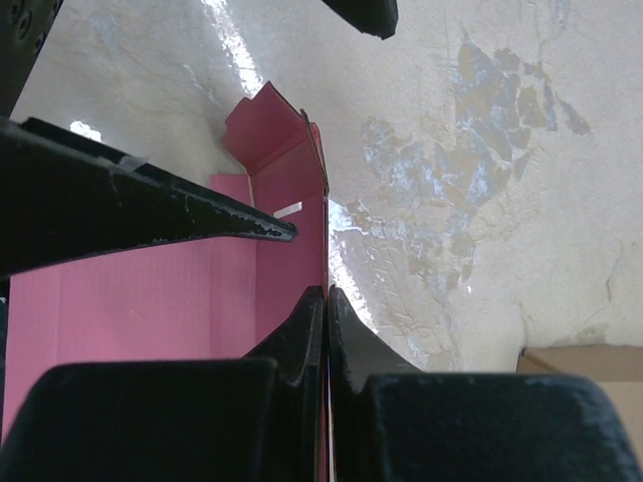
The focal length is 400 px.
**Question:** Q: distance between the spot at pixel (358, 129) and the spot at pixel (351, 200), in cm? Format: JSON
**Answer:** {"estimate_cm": 4.4}

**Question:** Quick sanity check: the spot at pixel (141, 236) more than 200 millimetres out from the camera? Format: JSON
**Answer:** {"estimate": false}

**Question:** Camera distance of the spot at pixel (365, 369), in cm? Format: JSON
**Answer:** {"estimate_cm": 7.4}

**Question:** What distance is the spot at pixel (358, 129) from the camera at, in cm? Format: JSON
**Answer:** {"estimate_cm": 24.3}

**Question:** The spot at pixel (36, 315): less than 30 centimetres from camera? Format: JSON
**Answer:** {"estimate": true}

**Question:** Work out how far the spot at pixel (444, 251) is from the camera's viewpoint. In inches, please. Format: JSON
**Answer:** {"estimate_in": 10.5}

